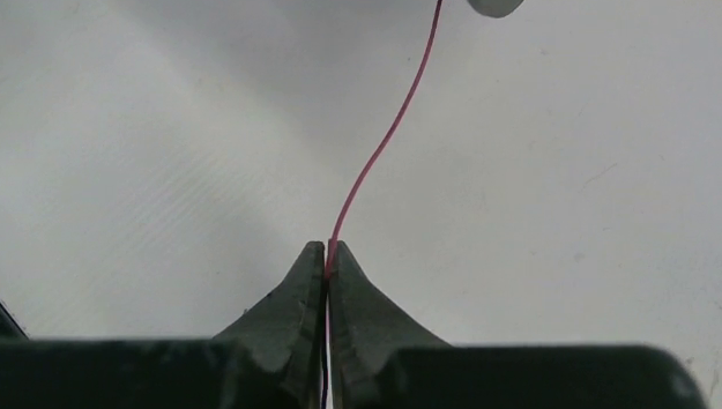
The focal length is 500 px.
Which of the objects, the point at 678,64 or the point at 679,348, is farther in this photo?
the point at 678,64

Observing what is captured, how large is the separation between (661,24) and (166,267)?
0.326 m

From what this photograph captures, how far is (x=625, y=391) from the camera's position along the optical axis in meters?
0.032

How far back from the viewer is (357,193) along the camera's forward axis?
261 mm

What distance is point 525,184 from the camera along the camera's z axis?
0.279m

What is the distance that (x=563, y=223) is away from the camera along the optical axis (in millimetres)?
278

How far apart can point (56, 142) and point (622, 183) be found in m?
0.304

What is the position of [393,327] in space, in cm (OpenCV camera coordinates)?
(0.5, 2.0, 8.4)

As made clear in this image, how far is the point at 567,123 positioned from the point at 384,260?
5.33 inches

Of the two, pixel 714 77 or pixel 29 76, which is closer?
pixel 29 76

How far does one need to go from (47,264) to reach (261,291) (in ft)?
0.333

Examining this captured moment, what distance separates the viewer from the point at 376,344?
7.5 cm

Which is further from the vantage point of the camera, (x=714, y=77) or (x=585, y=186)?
(x=714, y=77)

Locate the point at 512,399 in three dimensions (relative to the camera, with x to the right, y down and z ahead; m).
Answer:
(0.009, 0.012, 0.031)

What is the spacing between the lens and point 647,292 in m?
0.278

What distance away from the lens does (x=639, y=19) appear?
0.317m

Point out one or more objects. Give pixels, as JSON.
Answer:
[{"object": "cable", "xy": [382, 144]}]

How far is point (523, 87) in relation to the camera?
29.1 centimetres
